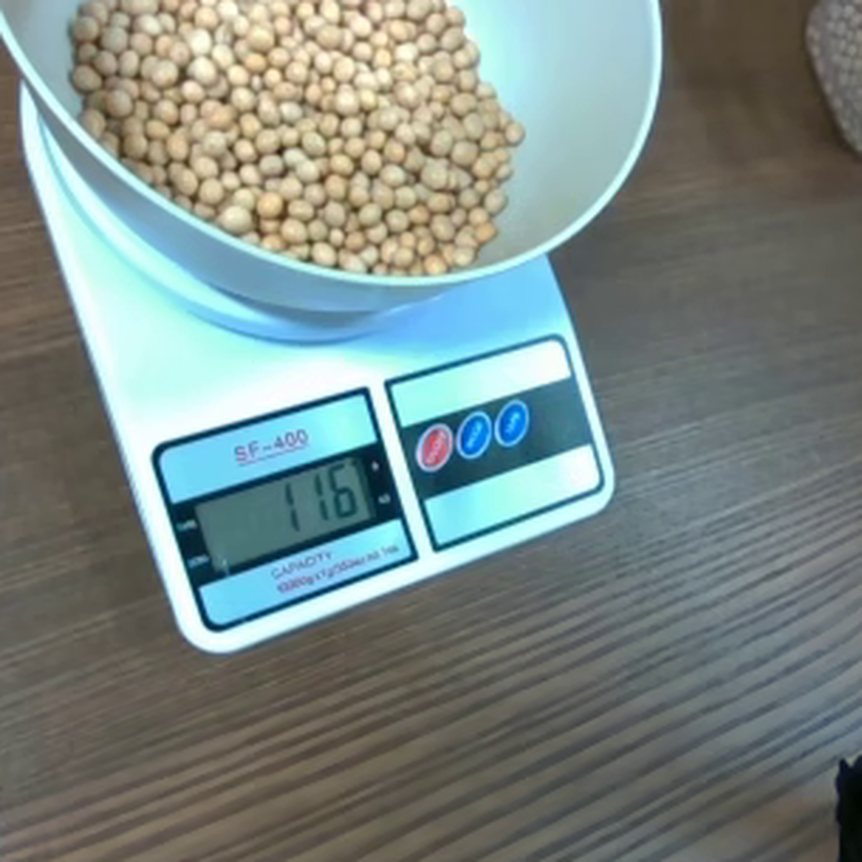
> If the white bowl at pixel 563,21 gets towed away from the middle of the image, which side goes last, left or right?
Left.
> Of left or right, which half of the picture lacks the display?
Right.
